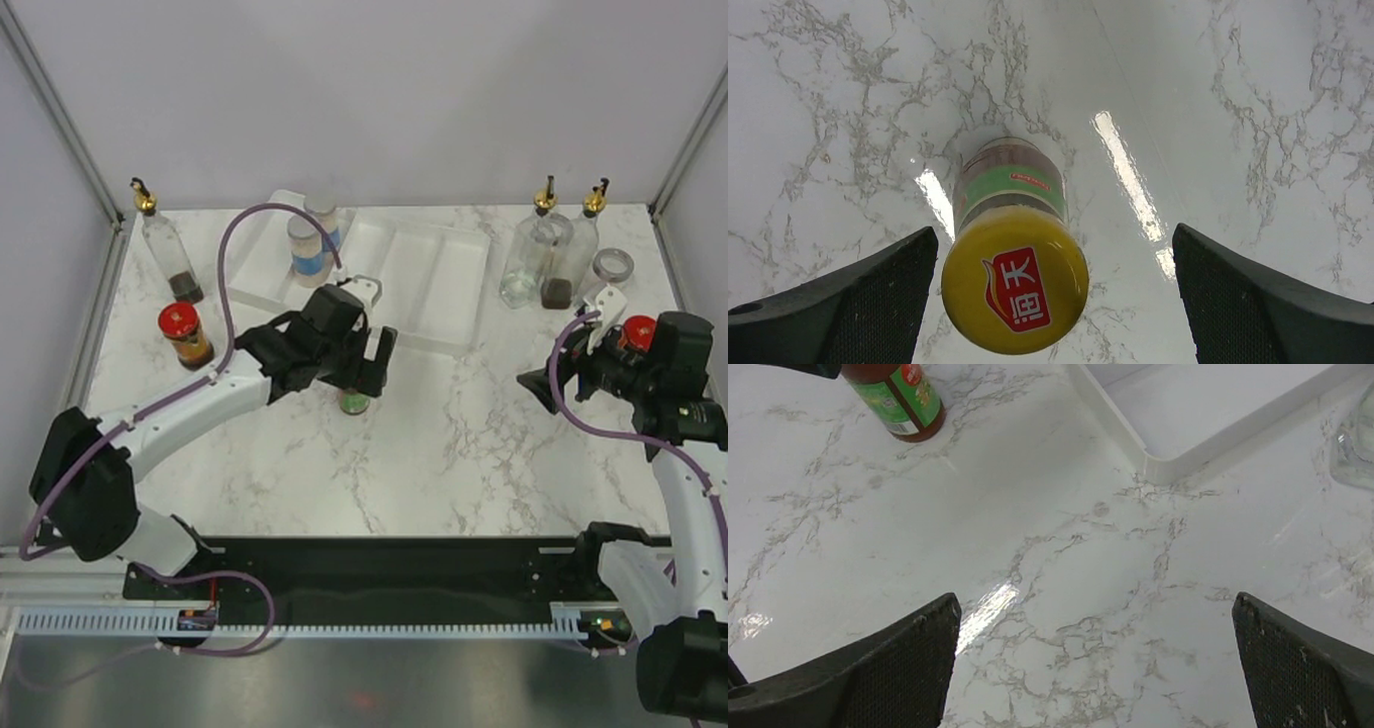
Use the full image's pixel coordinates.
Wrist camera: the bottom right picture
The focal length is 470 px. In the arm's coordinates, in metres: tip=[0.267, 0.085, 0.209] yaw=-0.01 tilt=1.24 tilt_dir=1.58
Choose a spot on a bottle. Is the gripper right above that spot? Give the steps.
Bottle: at (882, 368)
Spot straight below the gripper: (1108, 672)
Error right in the picture ≈ -0.154 m
Error up in the picture ≈ 0.198 m
Picture right, in the arm's axes = (cos(yaw), sin(yaw)) = (cos(-0.01), sin(-0.01)) = (1.000, -0.010)
Picture up, in the arm's axes = (-sin(yaw), cos(yaw)) = (0.010, 1.000)
Move = error right × picture right + error up × picture up = -0.154 × (1.000, -0.010) + 0.198 × (0.010, 1.000) = (-0.152, 0.200) m
Target = tip + move = (0.267, 0.085) + (-0.152, 0.200) = (0.115, 0.285) m
Distance to move = √((-0.152)² + 0.200²) = 0.251 m
Lined up (within 0.02 m)? 0.251 ≥ 0.02, so no
